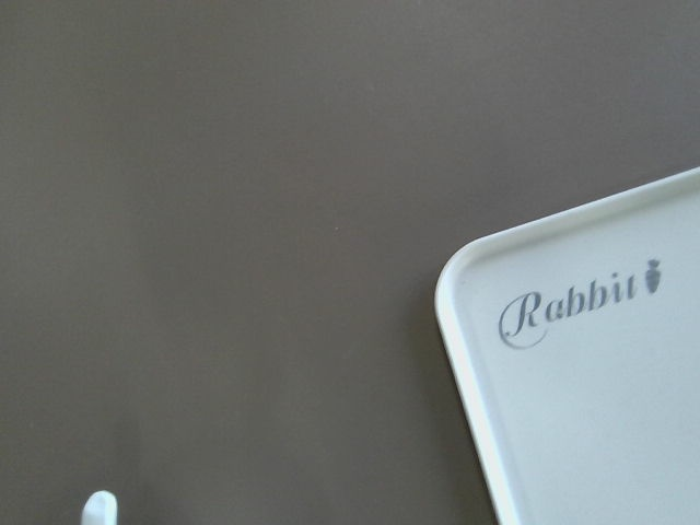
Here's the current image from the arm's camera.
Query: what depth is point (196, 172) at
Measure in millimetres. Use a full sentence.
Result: The distance between the lens and point (196, 172) is 333 millimetres.
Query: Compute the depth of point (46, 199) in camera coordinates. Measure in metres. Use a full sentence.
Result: Point (46, 199) sits 0.357 metres from the camera.
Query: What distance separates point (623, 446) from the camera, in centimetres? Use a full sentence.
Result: In this image, the depth of point (623, 446) is roughly 25.9 centimetres.
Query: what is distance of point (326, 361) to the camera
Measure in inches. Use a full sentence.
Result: Point (326, 361) is at a depth of 11.9 inches.
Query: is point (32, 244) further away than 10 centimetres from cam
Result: Yes
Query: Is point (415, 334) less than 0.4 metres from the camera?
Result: Yes
